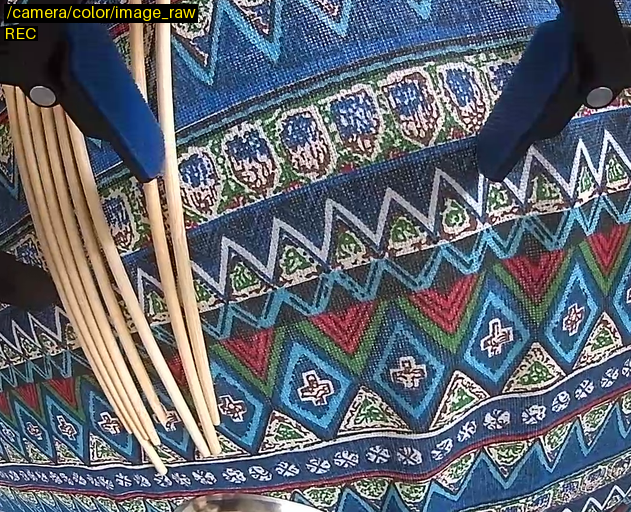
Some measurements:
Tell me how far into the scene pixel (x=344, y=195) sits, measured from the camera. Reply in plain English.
Somewhere near 0.125 m.

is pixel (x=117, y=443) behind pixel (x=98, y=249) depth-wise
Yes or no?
yes

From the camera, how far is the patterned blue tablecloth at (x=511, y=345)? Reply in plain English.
The patterned blue tablecloth at (x=511, y=345) sits about 0.134 m away.

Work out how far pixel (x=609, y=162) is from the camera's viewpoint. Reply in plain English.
Around 0.111 m.

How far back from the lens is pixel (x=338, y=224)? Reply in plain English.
Approximately 0.128 m.

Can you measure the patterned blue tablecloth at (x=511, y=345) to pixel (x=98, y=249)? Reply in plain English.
~0.164 m

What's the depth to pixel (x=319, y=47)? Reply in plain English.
0.111 m from the camera.

